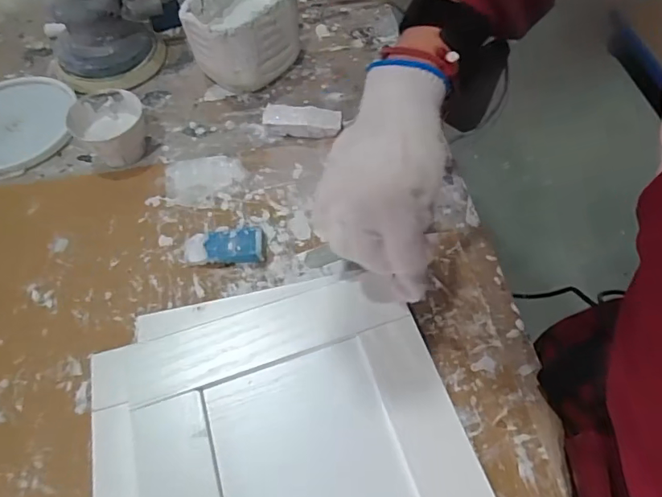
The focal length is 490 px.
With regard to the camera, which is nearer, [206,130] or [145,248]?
[145,248]

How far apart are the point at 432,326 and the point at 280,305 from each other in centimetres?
12.0

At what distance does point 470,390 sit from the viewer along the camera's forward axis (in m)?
0.350

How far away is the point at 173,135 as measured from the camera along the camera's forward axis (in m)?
0.479

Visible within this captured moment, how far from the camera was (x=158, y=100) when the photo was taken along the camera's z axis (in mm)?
505

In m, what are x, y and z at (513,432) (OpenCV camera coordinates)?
(0.123, 0.122, 0.337)

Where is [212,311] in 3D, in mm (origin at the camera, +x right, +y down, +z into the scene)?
(-78, 41, 333)

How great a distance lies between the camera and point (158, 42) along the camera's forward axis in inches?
20.76

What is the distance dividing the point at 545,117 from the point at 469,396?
4.439 feet

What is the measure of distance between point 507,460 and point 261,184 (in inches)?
11.27

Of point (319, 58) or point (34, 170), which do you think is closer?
point (34, 170)

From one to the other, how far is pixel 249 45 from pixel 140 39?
136 mm

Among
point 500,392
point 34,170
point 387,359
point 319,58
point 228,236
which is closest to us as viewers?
point 387,359

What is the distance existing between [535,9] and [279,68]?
274 millimetres

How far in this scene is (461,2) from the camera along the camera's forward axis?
0.962ft

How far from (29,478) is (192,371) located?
128 mm

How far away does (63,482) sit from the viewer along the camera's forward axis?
32.6 cm

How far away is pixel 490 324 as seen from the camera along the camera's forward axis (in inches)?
14.80

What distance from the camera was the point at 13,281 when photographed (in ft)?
1.293

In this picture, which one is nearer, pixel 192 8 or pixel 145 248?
pixel 145 248

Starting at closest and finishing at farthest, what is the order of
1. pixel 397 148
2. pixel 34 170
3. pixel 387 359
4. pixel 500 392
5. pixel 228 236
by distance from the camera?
pixel 397 148, pixel 387 359, pixel 500 392, pixel 228 236, pixel 34 170

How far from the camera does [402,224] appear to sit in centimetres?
28.3

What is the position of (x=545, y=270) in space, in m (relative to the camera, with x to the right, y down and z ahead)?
(0.553, 0.055, 1.255)
